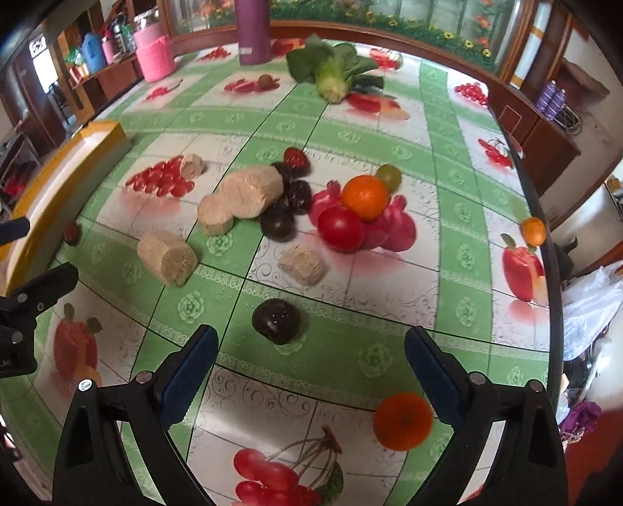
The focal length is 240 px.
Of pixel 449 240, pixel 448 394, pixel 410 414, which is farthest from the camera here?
pixel 449 240

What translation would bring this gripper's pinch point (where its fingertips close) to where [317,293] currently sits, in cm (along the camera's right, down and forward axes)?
(0.4, -1.5, 2.5)

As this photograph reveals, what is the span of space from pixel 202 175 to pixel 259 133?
7.6 centimetres

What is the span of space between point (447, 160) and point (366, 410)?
10.22 inches

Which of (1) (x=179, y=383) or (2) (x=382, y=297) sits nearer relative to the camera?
(1) (x=179, y=383)

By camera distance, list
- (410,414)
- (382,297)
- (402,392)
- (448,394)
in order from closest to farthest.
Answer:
(448,394), (410,414), (402,392), (382,297)

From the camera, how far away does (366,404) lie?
124 mm

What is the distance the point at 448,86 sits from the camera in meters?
0.32

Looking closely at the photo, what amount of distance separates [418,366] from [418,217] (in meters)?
0.13

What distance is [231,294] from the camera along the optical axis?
0.497 ft

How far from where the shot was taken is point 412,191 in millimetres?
197

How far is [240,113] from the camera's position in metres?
0.24

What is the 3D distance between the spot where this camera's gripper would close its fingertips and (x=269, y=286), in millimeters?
42

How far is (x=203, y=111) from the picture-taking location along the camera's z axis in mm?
248

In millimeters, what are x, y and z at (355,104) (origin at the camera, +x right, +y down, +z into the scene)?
(60, -204, 262)

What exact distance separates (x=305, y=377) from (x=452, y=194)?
0.21m

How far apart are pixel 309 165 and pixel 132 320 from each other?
0.613ft

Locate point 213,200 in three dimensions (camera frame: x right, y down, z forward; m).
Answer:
(-0.071, -0.044, 0.162)

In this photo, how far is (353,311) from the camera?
150 millimetres

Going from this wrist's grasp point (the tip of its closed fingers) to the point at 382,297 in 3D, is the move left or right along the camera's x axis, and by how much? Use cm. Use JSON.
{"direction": "right", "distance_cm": 4.8}

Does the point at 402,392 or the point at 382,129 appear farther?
the point at 382,129

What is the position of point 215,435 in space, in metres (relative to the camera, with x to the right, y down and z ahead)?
(-0.058, 0.108, 0.110)

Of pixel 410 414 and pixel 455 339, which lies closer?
pixel 410 414

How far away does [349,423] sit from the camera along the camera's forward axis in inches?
4.65

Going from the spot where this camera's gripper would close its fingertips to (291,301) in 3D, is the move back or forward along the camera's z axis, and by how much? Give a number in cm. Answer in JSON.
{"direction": "forward", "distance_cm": 2.3}

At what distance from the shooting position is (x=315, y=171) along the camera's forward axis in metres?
0.20

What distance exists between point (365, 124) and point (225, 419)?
303 mm
